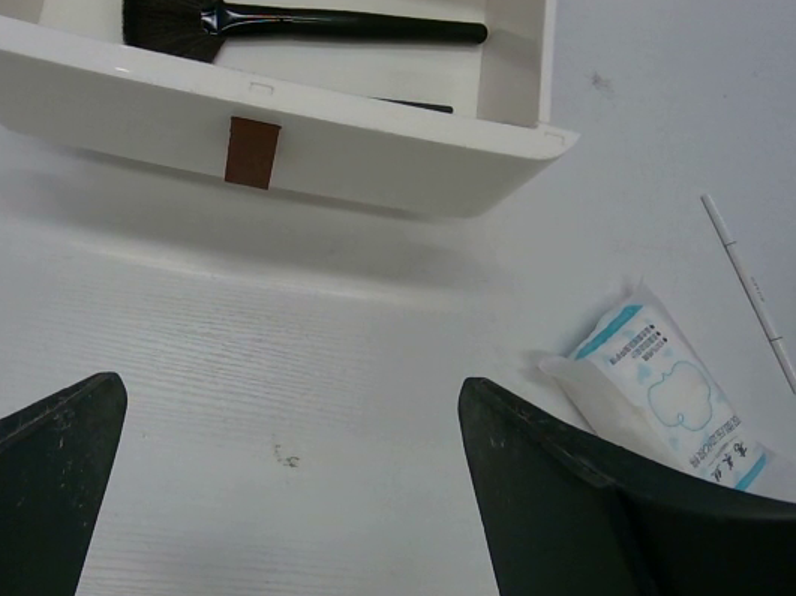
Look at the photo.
1. With x counting up from the image's left edge, would assigning the black round brush @ 177,14's x to the thin white pencil @ 750,286 by mistake give an x that is too small or too large?
a) too small
b) too large
a
2. Would the thin white pencil @ 750,286 have to move rightward in the picture to reach its centre?
a) no
b) yes
a
3. If the thin white pencil @ 750,286 were picked up and set down right beside the black round brush @ 177,14, would it have moved mostly away from the camera or toward the camera?
a) away from the camera
b) toward the camera
b
